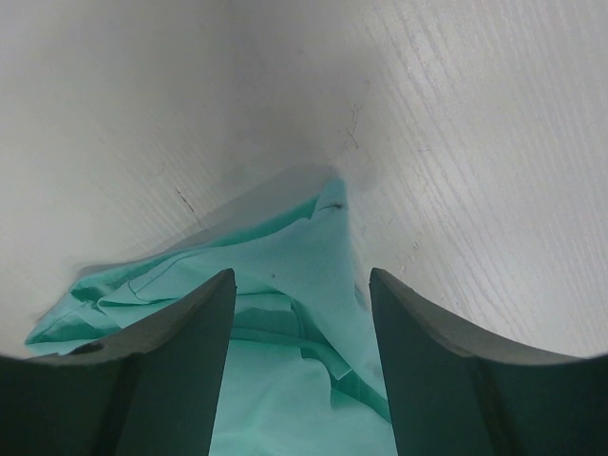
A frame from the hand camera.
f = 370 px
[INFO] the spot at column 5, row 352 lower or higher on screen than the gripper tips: lower
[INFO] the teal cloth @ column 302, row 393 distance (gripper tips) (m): 0.083
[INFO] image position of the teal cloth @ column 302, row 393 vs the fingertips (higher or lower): lower
